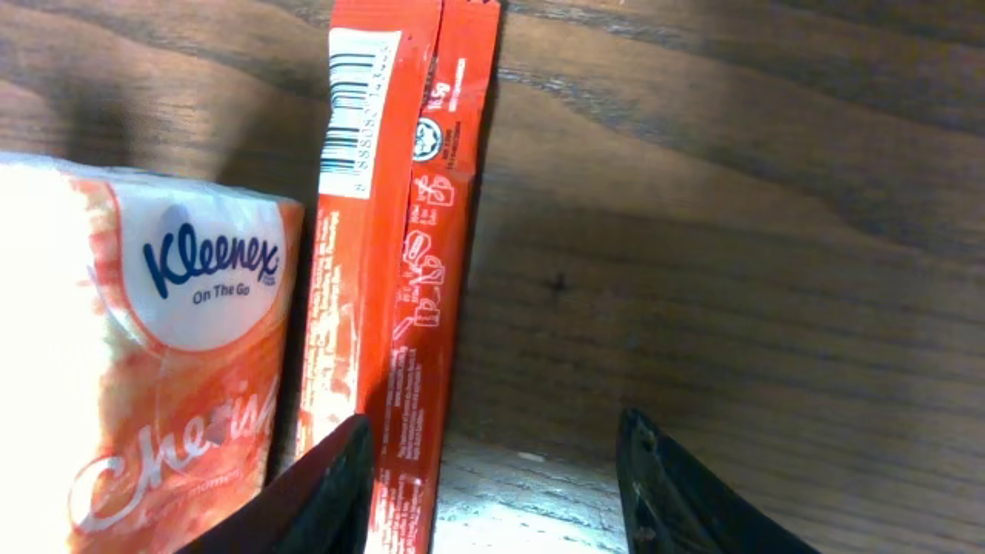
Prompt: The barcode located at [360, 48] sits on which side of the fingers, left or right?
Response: left

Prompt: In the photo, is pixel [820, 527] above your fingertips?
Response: no

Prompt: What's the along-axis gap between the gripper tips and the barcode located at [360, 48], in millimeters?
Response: 33 millimeters

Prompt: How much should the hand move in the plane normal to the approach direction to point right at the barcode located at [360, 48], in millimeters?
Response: left: 24 millimeters, then up: 71 millimeters

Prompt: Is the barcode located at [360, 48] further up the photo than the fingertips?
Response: yes

